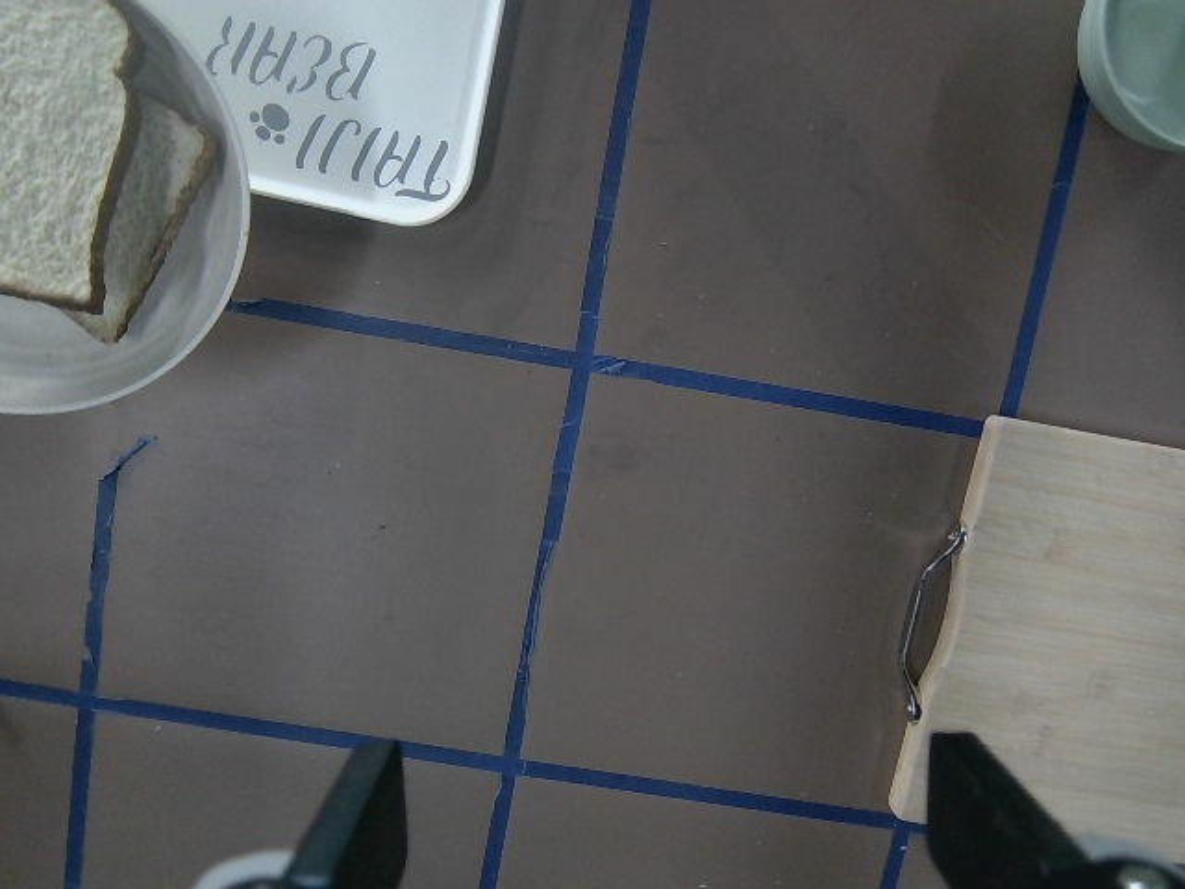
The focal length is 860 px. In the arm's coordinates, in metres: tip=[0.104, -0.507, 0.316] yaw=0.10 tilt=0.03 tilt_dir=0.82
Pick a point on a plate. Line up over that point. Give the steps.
Plate: pixel (56, 369)
Spot straight below the gripper: (606, 496)
Error right in the image ≈ -0.240 m
Error up in the image ≈ 0.076 m
Image right, in the arm's axes = (cos(yaw), sin(yaw)) = (cos(0.10), sin(0.10)) = (0.995, 0.100)
Image up, in the arm's axes = (-sin(yaw), cos(yaw)) = (-0.100, 0.995)
Move = error right × image right + error up × image up = -0.240 × (0.995, 0.100) + 0.076 × (-0.100, 0.995) = (-0.246, 0.052) m
New position = tip + move = (0.104, -0.507) + (-0.246, 0.052) = (-0.142, -0.455) m
Length of the move = √((-0.246)² + 0.052²) = 0.251 m
Lined up before moving (within 0.02 m)? 0.251 ≥ 0.02, so no
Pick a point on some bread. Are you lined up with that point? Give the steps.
Bread: pixel (171, 149)
Spot straight below the gripper: (606, 496)
Error right in the image ≈ -0.171 m
Error up in the image ≈ 0.161 m
Image right, in the arm's axes = (cos(yaw), sin(yaw)) = (cos(0.10), sin(0.10)) = (0.995, 0.100)
Image up, in the arm's axes = (-sin(yaw), cos(yaw)) = (-0.100, 0.995)
Move = error right × image right + error up × image up = -0.171 × (0.995, 0.100) + 0.161 × (-0.100, 0.995) = (-0.186, 0.143) m
New position = tip + move = (0.104, -0.507) + (-0.186, 0.143) = (-0.082, -0.364) m
Length of the move = √((-0.186)² + 0.143²) = 0.235 m
Lined up (within 0.02 m)? 0.235 ≥ 0.02, so no
